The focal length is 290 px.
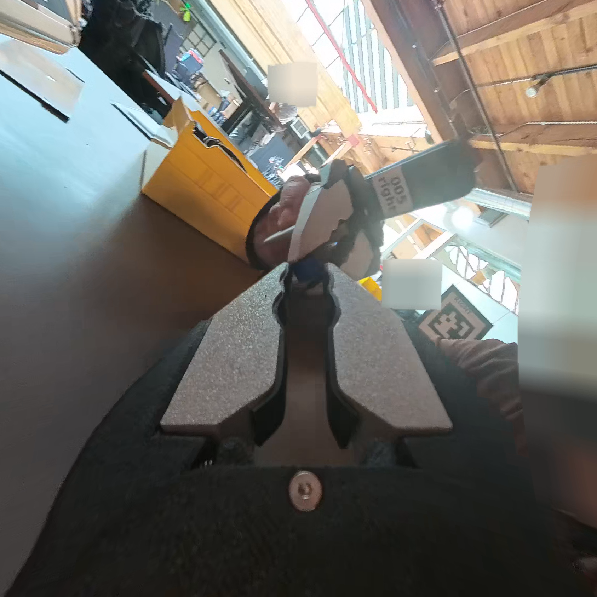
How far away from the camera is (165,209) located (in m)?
0.359

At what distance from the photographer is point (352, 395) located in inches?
2.79

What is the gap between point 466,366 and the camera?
413 millimetres

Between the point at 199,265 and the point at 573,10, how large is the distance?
11.033 feet

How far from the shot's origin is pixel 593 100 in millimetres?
2590

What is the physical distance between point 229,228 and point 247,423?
0.363m

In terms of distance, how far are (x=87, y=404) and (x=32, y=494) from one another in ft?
0.128

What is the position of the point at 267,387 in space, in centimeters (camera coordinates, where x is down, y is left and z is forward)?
(2.2, 0.8, 7.4)

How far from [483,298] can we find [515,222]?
1.231 meters

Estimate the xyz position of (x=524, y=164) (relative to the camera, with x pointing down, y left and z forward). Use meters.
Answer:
(-1.869, -3.148, 3.813)

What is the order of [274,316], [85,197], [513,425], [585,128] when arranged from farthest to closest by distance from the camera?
[585,128]
[513,425]
[85,197]
[274,316]

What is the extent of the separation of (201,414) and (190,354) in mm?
21

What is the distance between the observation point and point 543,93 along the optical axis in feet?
9.663

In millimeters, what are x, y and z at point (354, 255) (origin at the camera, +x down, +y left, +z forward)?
(-30, -38, 194)

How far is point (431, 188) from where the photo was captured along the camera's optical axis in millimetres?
228

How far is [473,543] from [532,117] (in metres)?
4.824

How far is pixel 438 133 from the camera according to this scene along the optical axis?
160.30 inches

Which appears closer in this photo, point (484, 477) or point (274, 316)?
point (484, 477)

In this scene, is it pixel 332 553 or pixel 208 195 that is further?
pixel 208 195

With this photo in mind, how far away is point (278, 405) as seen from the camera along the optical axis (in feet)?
0.250

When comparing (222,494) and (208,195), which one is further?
(208,195)

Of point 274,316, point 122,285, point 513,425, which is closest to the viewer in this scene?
point 274,316

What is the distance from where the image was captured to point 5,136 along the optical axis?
0.736 ft
